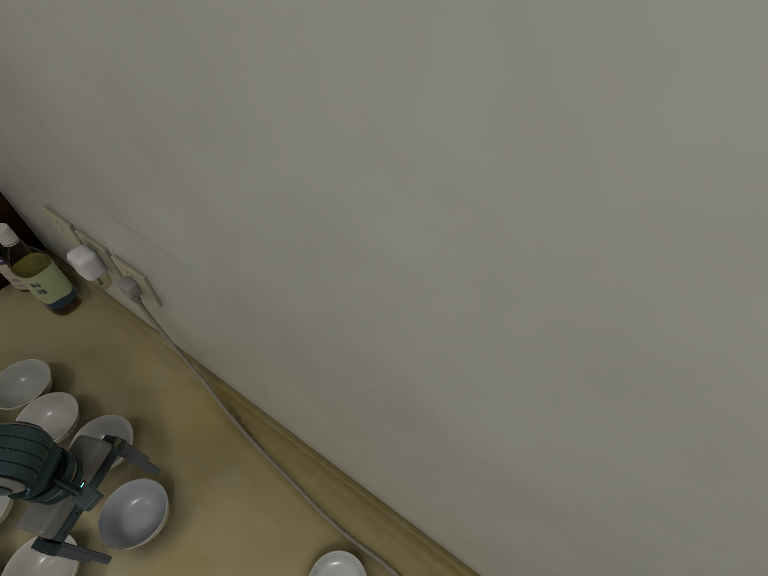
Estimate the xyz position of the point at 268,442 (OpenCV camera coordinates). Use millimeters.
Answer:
(-240, 321, 889)

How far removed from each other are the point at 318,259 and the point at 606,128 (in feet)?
0.795

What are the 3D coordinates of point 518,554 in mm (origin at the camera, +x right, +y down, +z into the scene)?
(173, 344, 552)

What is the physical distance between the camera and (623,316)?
0.220 m

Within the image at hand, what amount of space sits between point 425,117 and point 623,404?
206 mm

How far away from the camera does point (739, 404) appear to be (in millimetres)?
214

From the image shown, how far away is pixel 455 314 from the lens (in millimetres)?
300

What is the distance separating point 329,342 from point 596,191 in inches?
12.94

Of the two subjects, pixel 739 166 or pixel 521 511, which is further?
pixel 521 511

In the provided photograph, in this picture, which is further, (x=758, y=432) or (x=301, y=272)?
(x=301, y=272)

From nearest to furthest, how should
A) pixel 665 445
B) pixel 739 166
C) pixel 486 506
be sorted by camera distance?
1. pixel 739 166
2. pixel 665 445
3. pixel 486 506

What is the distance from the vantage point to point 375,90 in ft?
0.715

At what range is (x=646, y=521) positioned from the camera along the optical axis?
1.086 ft

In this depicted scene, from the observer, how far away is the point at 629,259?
198 mm

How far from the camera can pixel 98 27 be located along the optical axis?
32.5 centimetres

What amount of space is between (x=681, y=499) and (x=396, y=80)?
322mm

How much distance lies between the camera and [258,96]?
10.69 inches

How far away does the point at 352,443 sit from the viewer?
26.10 inches

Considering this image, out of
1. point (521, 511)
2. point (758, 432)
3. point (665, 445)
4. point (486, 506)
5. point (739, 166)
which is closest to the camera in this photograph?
point (739, 166)

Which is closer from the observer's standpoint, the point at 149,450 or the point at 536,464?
the point at 536,464

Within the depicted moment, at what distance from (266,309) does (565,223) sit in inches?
14.92

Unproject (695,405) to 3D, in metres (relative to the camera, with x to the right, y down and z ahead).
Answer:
(0.168, 0.063, 0.230)

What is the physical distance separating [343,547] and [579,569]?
0.456 meters
